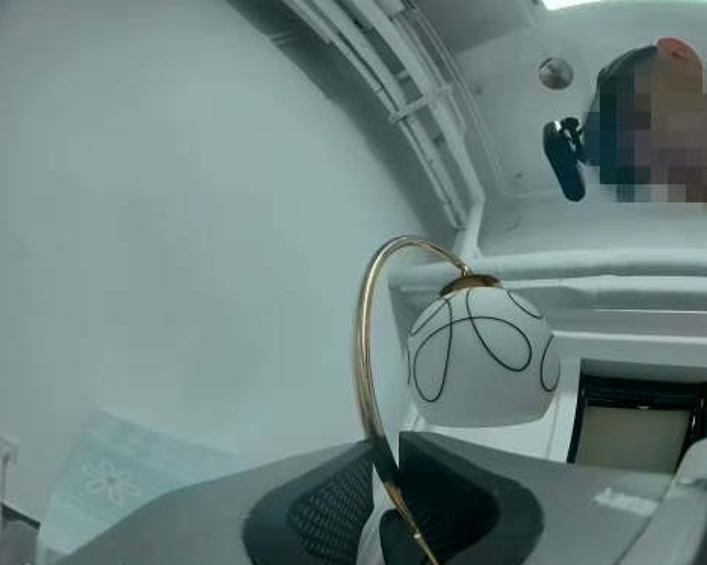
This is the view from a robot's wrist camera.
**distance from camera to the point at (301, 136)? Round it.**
Somewhere near 1.2 m.

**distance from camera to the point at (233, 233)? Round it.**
Somewhere near 1.0 m.

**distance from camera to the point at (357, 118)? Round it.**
Somewhere near 1.5 m.

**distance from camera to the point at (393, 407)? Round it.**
Somewhere near 1.5 m.

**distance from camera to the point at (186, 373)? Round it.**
Somewhere near 0.8 m.

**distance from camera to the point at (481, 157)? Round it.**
Somewhere near 1.6 m.

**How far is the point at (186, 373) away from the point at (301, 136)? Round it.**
It comes to 1.3 m.

